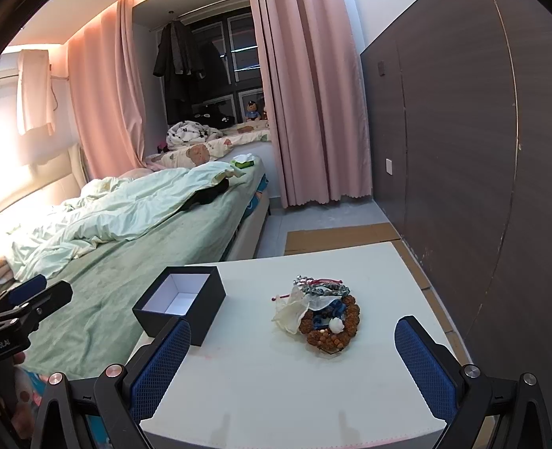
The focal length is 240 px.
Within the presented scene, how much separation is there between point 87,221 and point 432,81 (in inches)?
57.65

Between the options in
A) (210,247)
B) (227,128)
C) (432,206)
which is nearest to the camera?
(210,247)

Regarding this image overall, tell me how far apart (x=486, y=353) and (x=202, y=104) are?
317.4cm

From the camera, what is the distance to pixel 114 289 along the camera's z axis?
1.535ft

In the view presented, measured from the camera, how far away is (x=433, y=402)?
0.175 feet

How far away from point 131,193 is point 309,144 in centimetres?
121.5

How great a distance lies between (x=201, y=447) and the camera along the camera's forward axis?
161mm

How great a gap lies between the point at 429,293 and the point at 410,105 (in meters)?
0.847

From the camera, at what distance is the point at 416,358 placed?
7.2 centimetres

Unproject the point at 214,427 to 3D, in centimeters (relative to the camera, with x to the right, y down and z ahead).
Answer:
(-6.9, 20.9, 18.4)

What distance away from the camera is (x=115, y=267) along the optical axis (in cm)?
56.9

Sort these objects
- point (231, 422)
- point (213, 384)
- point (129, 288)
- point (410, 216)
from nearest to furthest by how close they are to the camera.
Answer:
point (231, 422) < point (213, 384) < point (129, 288) < point (410, 216)

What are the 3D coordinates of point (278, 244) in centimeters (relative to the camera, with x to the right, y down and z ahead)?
(1.6, 12.3, 148.9)

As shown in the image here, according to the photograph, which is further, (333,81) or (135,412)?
(333,81)

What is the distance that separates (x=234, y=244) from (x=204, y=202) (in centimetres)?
20.8

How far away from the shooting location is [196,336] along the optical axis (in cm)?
29.6

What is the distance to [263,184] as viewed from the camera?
5.601 ft

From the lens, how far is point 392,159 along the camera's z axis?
1.298 metres

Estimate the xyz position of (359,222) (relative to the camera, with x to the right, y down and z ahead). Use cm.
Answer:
(55.4, -2.2, 156.8)

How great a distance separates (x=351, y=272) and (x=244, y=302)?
18.6cm

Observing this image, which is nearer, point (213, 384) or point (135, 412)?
point (135, 412)

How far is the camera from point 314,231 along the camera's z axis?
1.552 metres

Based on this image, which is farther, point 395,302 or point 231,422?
point 395,302
